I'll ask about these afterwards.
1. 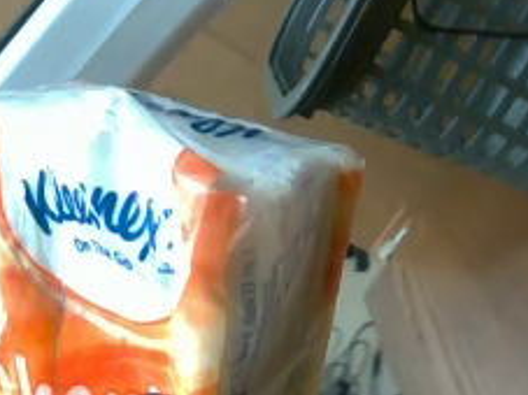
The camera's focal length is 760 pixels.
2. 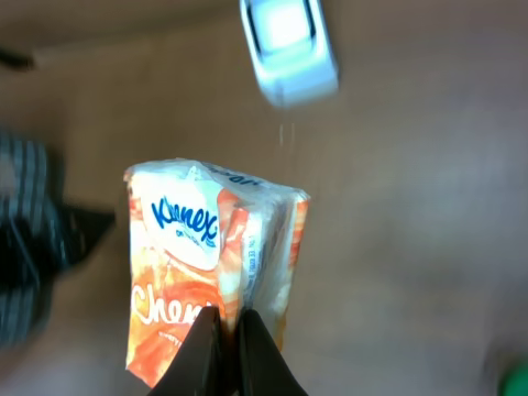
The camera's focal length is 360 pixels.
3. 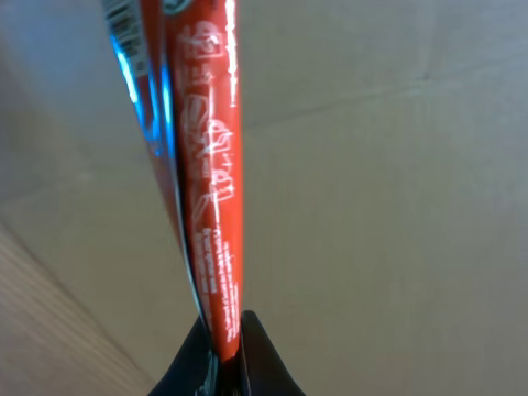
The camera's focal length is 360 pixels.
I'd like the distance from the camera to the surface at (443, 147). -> In this image, the depth of the surface at (443, 147) is roughly 0.327 m.
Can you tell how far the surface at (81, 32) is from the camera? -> The surface at (81, 32) is at a depth of 0.261 m.
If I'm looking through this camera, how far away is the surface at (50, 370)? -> The range from the camera to the surface at (50, 370) is 0.349 m.
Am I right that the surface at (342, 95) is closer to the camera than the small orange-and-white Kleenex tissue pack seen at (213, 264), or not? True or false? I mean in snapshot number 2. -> false
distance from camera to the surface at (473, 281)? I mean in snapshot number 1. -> The picture puts the surface at (473, 281) at a depth of 0.760 m.
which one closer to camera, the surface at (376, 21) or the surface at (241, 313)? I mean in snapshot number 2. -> Of the surface at (376, 21) and the surface at (241, 313), the one in front from the camera's view is the surface at (241, 313).
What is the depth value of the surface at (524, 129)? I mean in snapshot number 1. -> The distance from the camera to the surface at (524, 129) is 0.622 m.
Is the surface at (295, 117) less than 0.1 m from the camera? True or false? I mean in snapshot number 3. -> false
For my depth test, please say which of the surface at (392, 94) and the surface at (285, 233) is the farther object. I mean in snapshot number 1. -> Seen from the camera, of the surface at (392, 94) and the surface at (285, 233) the further one is the surface at (392, 94).
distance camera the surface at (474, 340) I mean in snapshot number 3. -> The surface at (474, 340) is at a depth of 0.499 m.
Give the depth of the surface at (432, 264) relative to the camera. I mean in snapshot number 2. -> The camera sees the surface at (432, 264) at a depth of 0.386 m.
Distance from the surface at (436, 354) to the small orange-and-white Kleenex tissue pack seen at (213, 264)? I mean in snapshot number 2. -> From the small orange-and-white Kleenex tissue pack seen at (213, 264) to the surface at (436, 354) it is 0.366 m.
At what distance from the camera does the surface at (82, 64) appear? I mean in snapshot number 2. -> The surface at (82, 64) lies at roughly 0.669 m from the camera.
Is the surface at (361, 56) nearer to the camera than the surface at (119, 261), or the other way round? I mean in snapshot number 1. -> Of the surface at (119, 261) and the surface at (361, 56), the shallower in depth is the surface at (119, 261).
